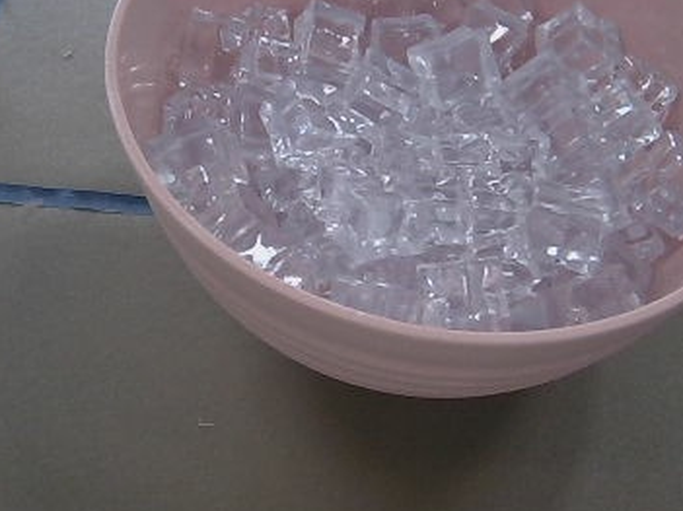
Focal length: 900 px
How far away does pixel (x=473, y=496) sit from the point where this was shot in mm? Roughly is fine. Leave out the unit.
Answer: 293
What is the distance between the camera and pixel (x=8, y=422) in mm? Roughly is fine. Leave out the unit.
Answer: 292
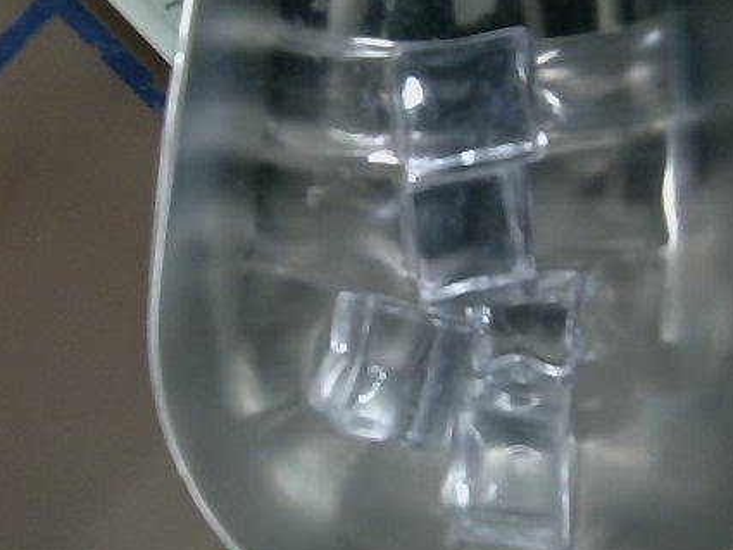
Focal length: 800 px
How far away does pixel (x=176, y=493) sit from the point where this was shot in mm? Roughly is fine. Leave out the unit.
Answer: 351
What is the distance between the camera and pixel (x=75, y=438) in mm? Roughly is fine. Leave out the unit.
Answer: 350
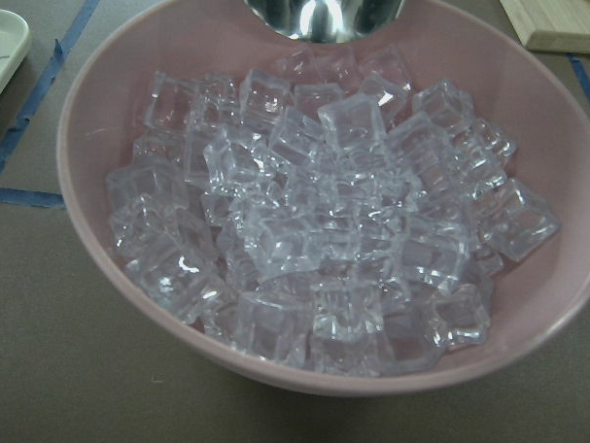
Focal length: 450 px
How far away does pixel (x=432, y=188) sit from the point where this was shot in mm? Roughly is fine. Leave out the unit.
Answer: 204
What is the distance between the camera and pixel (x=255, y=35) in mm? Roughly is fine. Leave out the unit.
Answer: 231
